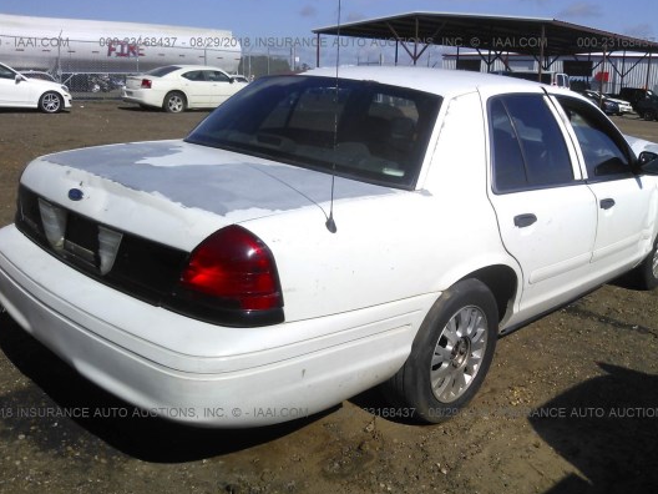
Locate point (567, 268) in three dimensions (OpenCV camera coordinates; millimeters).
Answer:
(1392, 127, 4018)

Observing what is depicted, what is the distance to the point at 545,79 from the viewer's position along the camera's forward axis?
2627 centimetres

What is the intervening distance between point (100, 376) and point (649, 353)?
3.45 meters

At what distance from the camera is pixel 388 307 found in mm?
2830

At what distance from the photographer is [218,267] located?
2.44 metres

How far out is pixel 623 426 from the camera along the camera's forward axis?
3506 millimetres

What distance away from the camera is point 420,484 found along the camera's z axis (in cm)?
293

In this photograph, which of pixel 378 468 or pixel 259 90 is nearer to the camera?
pixel 378 468

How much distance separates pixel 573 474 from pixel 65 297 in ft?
7.63

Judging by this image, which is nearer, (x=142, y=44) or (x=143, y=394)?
(x=143, y=394)

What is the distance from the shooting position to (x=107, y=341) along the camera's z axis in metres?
2.56

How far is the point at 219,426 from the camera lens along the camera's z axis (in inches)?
98.6

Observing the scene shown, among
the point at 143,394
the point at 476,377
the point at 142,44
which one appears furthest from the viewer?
the point at 142,44

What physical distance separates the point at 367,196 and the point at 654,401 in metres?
2.16

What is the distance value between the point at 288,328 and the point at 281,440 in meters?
0.91

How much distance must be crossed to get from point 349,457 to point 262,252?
1177 millimetres

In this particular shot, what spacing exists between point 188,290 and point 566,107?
287 cm

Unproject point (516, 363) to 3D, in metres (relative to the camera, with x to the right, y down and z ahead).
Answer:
(1.14, 0.71, 4.17)

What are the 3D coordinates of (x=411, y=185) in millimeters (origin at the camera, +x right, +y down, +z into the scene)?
(371, -276, 3094)

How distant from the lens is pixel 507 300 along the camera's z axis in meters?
3.73

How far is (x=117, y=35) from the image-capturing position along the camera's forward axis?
29.1m

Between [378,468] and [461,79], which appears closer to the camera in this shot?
[378,468]

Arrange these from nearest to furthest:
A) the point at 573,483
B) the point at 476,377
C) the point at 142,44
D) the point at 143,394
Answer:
the point at 143,394 < the point at 573,483 < the point at 476,377 < the point at 142,44
